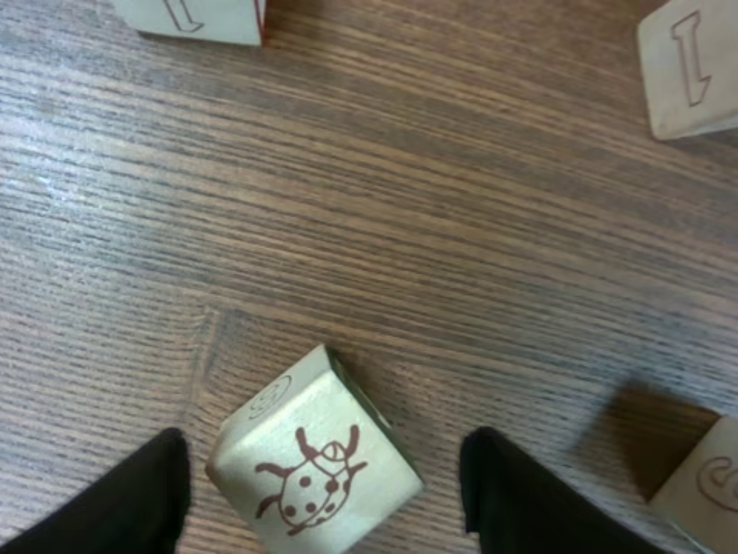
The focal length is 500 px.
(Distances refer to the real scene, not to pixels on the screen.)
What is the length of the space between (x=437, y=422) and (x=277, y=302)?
50mm

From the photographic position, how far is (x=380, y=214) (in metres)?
0.123

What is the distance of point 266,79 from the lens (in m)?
0.120

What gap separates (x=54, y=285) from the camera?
114 millimetres

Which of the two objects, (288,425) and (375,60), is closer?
(288,425)

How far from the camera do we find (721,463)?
0.123 meters

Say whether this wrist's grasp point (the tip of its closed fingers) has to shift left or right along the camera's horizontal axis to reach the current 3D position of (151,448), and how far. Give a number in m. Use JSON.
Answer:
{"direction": "left", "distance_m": 0.028}

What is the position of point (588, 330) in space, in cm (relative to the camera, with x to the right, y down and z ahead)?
(5.5, 1.3, 13.0)

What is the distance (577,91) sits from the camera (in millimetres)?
129

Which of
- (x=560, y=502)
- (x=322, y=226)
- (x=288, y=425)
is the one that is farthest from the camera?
(x=322, y=226)

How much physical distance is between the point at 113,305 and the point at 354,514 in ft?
0.240

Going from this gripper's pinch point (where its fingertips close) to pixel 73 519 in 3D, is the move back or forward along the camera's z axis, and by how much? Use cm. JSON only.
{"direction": "back", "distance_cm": 3.7}

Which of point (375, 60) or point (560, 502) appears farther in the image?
point (375, 60)

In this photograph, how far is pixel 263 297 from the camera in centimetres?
12.0

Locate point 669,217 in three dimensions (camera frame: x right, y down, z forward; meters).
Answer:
(0.077, -0.015, 0.132)

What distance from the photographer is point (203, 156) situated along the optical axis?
11.8 centimetres

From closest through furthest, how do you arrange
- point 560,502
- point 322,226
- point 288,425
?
1. point 560,502
2. point 288,425
3. point 322,226

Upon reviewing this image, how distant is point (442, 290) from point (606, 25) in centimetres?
7.9

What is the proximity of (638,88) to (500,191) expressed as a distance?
0.145 feet

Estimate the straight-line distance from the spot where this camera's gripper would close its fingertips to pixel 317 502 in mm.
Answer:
10

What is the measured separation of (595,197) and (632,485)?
7.5 centimetres

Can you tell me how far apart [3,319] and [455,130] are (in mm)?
119

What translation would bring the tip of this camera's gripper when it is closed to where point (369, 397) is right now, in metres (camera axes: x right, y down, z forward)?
(0.008, -0.004, 0.029)

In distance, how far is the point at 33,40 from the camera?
112 mm

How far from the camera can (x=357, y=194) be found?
4.82 inches

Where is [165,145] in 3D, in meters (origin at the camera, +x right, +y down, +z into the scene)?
(-0.049, -0.032, 0.117)

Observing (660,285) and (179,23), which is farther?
(660,285)
